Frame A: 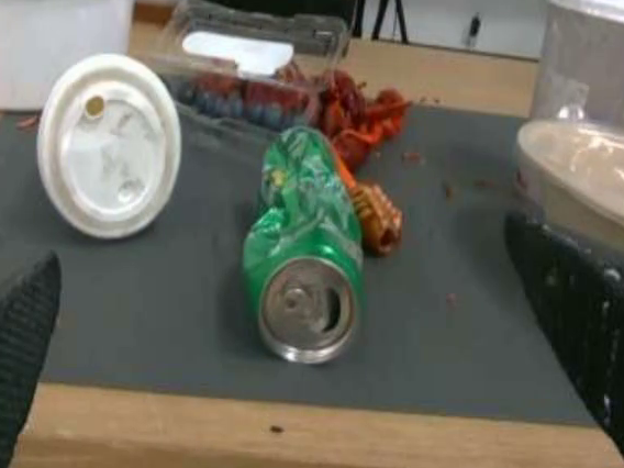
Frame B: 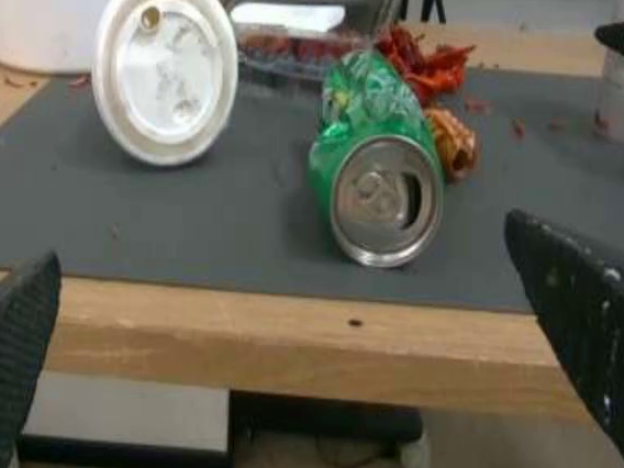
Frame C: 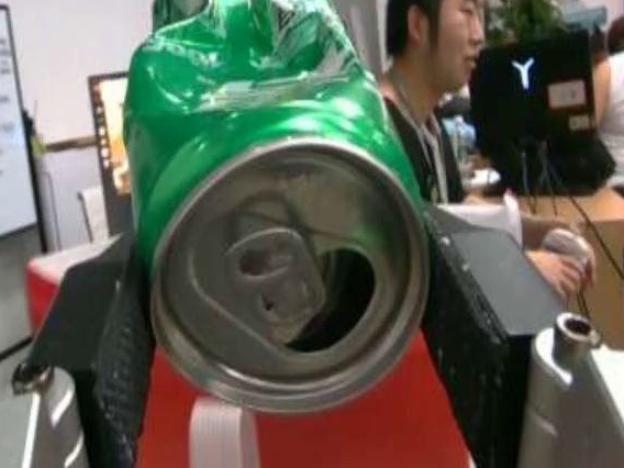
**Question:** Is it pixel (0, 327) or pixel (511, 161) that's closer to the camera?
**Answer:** pixel (511, 161)

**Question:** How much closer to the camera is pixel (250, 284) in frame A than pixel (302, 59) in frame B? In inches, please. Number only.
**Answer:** 8.1

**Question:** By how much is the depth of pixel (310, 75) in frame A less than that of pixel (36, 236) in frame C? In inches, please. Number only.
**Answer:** 90.0

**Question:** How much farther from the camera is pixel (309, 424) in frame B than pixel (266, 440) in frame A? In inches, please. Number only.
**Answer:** 39.1

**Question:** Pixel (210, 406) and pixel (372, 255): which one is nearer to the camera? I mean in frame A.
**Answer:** pixel (210, 406)

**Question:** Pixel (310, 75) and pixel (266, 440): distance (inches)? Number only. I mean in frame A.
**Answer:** 13.8

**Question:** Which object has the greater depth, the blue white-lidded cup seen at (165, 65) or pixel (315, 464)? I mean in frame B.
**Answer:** pixel (315, 464)

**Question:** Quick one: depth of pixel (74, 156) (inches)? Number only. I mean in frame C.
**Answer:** 111.4

